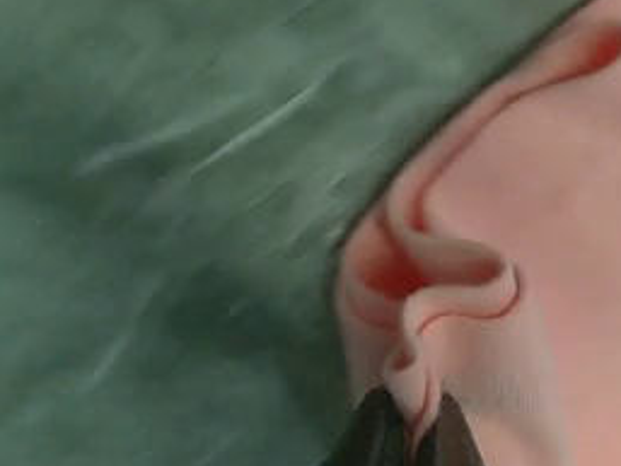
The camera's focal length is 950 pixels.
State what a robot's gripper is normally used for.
grasping and holding objects

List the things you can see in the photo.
pink fabric, green surface, dark gripper tips

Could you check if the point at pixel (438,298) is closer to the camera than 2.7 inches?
No.

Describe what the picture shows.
A dark gripper at the bottom edge pinches a folded piece of pink fabric against a streaky green surface.

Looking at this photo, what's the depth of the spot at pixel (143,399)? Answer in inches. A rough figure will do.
6 inches.

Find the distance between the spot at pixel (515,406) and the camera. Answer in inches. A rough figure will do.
7 inches.

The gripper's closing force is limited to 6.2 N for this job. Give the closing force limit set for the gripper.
6.2 N

